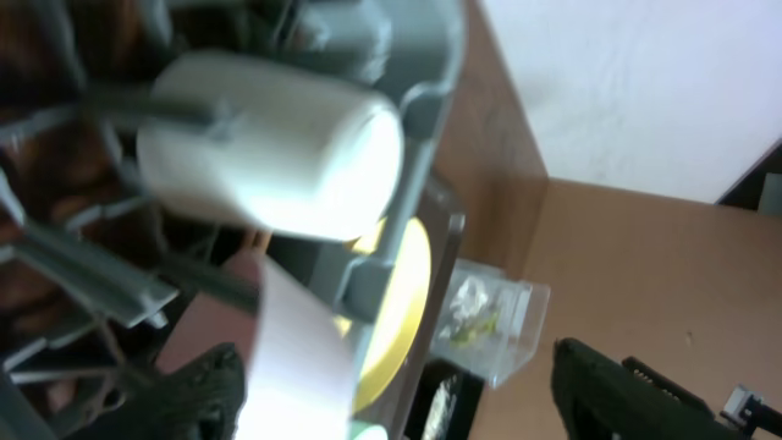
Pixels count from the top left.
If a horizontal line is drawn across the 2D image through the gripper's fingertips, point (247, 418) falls below it.
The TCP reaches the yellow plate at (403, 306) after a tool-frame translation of 0.011 m right, 0.197 m down and 0.271 m forward.
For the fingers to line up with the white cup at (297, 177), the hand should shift 0.032 m left.
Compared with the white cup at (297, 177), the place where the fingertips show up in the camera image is lower.
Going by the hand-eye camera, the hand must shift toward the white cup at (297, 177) up.
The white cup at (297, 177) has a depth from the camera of 0.137 m.
